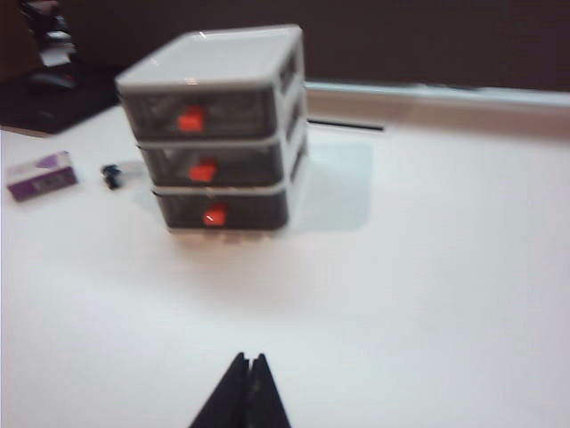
Who's closer to the camera, pixel <126, 358> or the drawer at <215, 134>?
=> Pixel <126, 358>
Depth-wise, which is further back, pixel <475, 201> or pixel <318, 387>?
=> Pixel <475, 201>
What's the z-distance of pixel <210, 247> from the camera, in cm?
=> 38.8 centimeters
How far back from the lens is pixel <63, 40>, in cm?
=> 131.8 centimeters
Report the depth value at pixel <497, 362>. I need it in cm.
=> 26.2 centimeters
i need the depth for pixel <200, 377>
I need it in cm.
=> 27.3 centimeters
Could you tell me how far apart the drawer at <215, 134> and pixel <318, 387> really are, in cm?
=> 20.9 centimeters
